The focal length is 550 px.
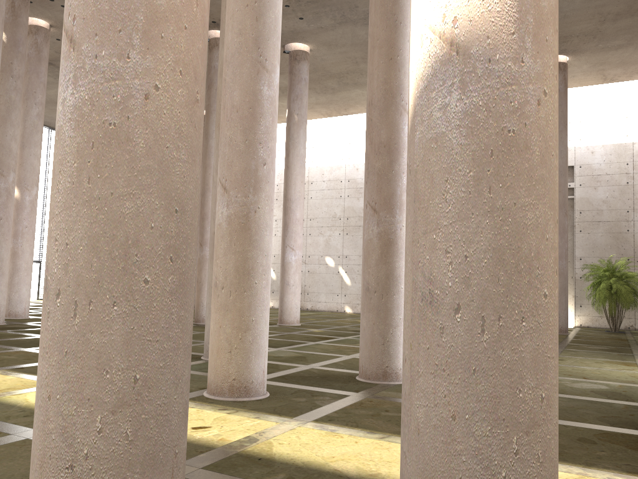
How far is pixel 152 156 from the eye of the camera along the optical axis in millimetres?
2847

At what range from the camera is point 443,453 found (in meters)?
2.63

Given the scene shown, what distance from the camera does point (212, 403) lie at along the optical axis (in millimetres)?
6920

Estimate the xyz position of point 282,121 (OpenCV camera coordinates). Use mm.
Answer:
(-2043, -6584, 30976)

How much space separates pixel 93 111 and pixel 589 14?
1919 cm

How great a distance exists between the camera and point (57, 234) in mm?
2825

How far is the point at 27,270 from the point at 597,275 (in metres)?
22.1

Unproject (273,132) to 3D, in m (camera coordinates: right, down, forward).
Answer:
(-0.63, -1.48, 7.66)

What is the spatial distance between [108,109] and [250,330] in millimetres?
4827

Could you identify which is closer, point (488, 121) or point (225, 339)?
point (488, 121)

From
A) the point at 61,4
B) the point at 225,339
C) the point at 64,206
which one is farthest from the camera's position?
the point at 61,4

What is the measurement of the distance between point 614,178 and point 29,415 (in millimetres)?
25179

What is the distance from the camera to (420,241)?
2.84 metres

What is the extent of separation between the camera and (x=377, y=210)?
9.01 m

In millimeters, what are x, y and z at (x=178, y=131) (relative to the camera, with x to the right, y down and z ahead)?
(-752, -576, 2959)

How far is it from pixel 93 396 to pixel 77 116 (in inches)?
55.1

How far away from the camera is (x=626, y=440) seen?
5.85 metres

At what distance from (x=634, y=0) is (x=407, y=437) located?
18.8 meters

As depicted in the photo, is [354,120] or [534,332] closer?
[534,332]

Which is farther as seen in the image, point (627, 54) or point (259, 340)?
point (627, 54)

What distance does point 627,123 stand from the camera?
24.6 m

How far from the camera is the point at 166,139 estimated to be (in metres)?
2.90

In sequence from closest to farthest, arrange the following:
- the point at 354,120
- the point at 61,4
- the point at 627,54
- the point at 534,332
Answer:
the point at 534,332, the point at 61,4, the point at 627,54, the point at 354,120
